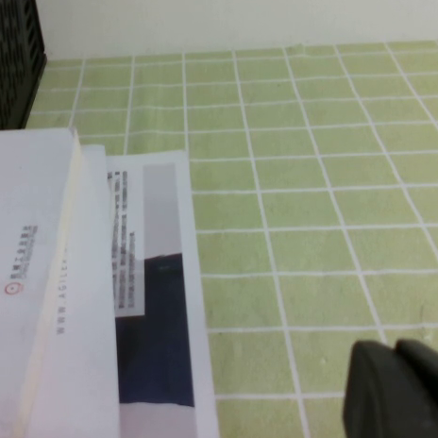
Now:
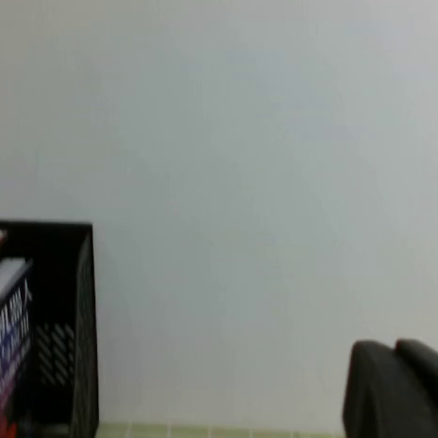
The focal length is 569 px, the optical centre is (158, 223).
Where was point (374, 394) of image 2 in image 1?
on the gripper
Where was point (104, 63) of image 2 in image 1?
out of view
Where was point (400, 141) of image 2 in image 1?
out of view
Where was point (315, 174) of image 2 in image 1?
out of view
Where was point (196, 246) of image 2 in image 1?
out of view
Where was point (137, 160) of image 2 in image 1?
out of view
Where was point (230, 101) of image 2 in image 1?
out of view
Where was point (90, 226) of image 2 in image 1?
out of view
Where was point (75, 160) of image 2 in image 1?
out of view
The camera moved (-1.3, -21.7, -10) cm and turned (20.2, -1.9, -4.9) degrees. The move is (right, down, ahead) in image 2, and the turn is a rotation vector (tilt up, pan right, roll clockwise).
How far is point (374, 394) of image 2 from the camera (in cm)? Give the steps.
In image 1: it moves with the camera, so can't triangulate
Depth ≈ 9.4 cm
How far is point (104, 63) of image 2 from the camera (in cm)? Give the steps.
In image 1: out of view, so can't triangulate
Depth ≈ 52.8 cm
